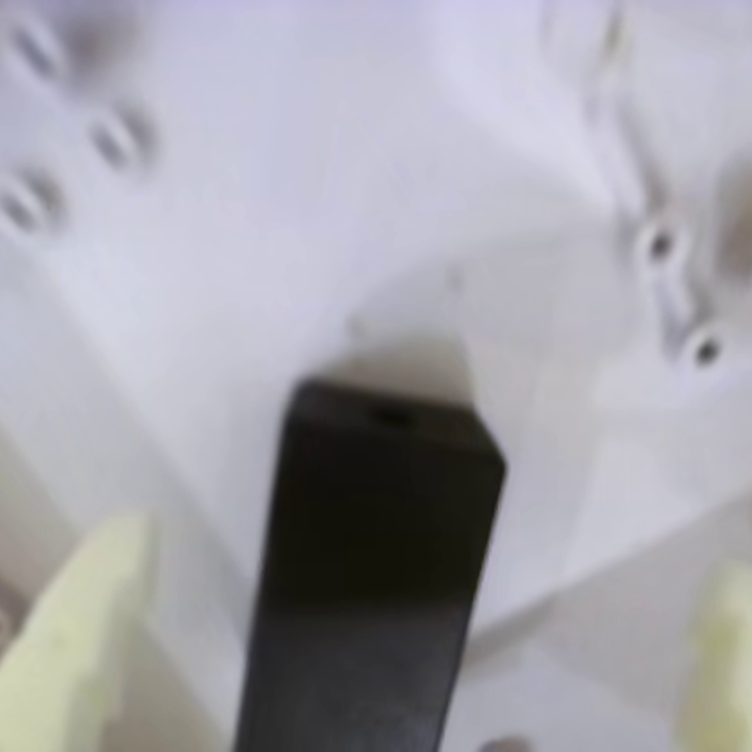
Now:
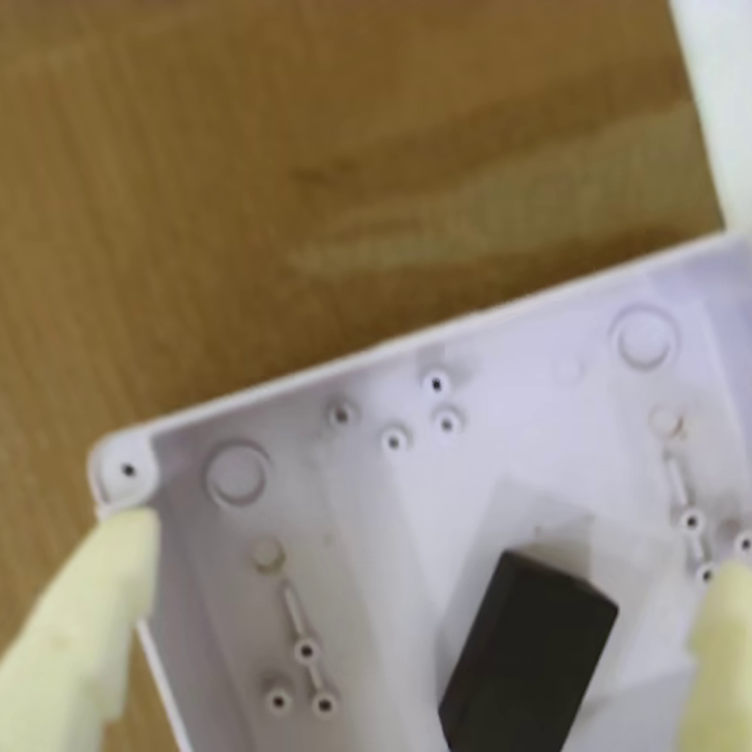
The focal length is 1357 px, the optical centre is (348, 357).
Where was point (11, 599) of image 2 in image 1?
out of view
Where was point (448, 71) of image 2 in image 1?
out of view
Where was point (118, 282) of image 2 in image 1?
out of view
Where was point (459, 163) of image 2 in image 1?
out of view
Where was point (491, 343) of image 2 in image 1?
out of view
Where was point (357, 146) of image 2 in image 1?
out of view
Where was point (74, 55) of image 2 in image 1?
out of view
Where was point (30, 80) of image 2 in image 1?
out of view
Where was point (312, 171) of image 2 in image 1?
out of view
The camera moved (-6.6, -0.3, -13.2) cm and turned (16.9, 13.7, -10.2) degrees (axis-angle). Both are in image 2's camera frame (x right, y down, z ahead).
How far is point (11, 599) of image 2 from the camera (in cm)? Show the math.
Same point in image 1: out of view, so can't triangulate
Depth ≈ 27.3 cm
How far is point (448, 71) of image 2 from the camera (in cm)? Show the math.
Same point in image 1: out of view, so can't triangulate
Depth ≈ 26.5 cm
